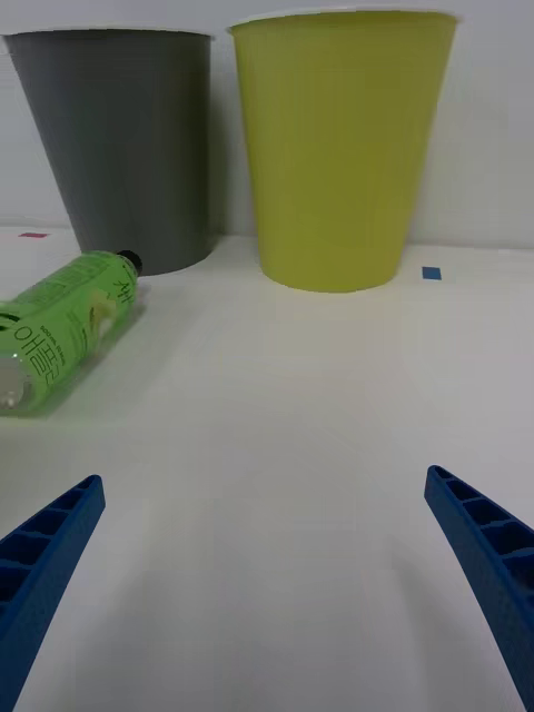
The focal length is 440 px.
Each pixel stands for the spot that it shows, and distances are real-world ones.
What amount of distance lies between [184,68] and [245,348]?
0.277 m

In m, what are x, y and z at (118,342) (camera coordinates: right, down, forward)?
(-0.125, -0.013, 0.370)

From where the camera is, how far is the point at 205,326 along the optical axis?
0.391 metres

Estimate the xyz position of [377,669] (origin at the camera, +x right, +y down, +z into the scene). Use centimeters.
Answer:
(4.2, 11.6, 16.1)

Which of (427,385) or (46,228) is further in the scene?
(46,228)

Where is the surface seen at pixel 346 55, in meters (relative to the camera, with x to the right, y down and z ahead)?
(0.060, -0.225, 0.321)

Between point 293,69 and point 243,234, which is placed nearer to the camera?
point 293,69

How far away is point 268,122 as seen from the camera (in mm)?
377

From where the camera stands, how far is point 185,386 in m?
0.314

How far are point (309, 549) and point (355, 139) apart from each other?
1.043 ft

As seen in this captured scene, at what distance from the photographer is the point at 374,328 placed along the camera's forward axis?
0.381 m

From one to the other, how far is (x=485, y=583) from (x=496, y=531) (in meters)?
0.015

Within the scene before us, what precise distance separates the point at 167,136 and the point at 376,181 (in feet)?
0.687

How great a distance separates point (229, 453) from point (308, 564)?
0.269 feet

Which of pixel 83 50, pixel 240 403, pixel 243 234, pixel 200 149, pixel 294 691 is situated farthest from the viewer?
pixel 243 234

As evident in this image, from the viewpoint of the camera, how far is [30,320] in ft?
0.905

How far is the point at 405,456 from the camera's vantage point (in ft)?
0.828

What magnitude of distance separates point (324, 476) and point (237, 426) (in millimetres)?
66

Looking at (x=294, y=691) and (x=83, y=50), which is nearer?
(x=294, y=691)

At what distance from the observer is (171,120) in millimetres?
422

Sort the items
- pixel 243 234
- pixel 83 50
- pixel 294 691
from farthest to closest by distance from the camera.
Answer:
pixel 243 234 → pixel 83 50 → pixel 294 691

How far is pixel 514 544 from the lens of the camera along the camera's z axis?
11.3 centimetres

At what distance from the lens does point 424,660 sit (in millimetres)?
163
